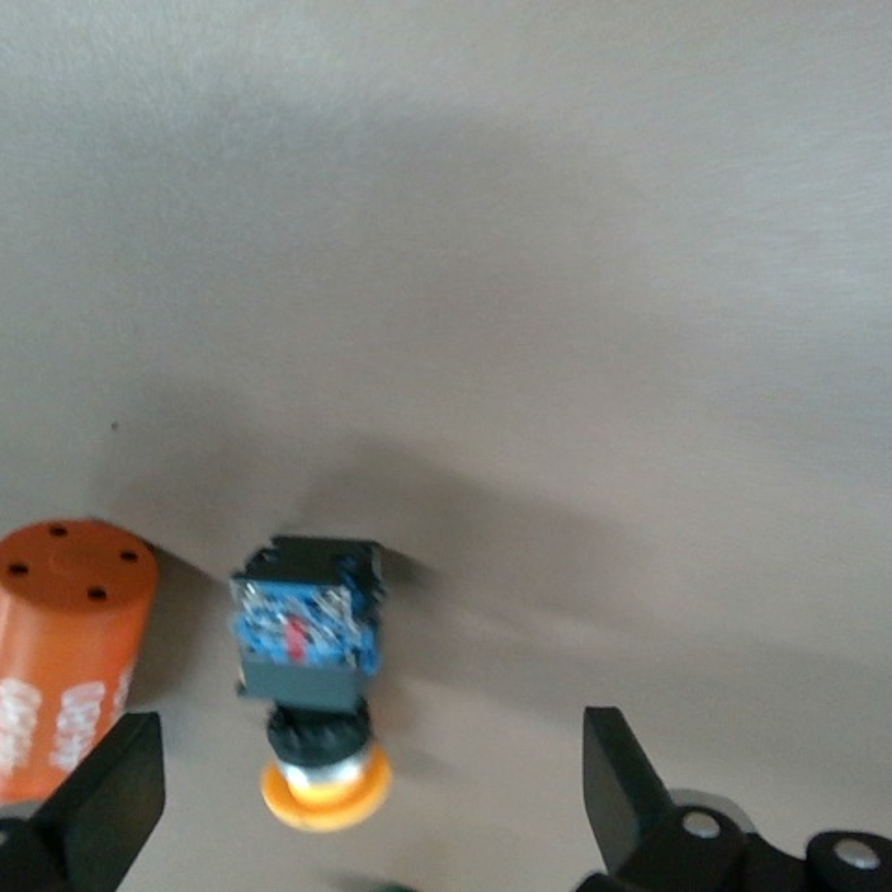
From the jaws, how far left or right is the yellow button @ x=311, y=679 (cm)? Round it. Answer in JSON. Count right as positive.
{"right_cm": -2}
